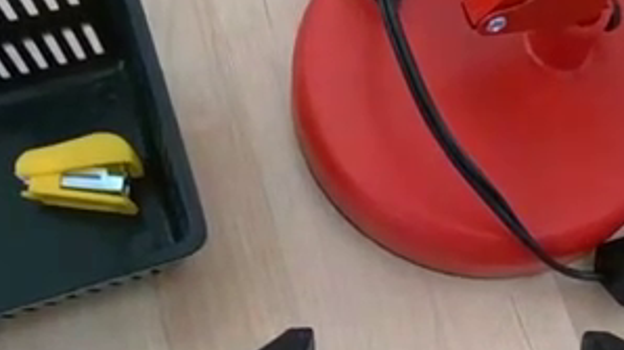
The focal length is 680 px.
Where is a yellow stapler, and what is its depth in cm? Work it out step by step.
Position in the image: (74, 172)
Edge pixels: (74, 208), (83, 137)
Size in pixels = √((83 - 74)² + (208 - 137)²) = 72 px
Real size ≈ 2.4 cm
Depth = focal length × real size / size in pixels = 680 × 2.4 / 72 = 22.7 cm
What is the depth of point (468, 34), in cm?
24.7
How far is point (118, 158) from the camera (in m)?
0.233
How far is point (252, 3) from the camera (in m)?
0.277
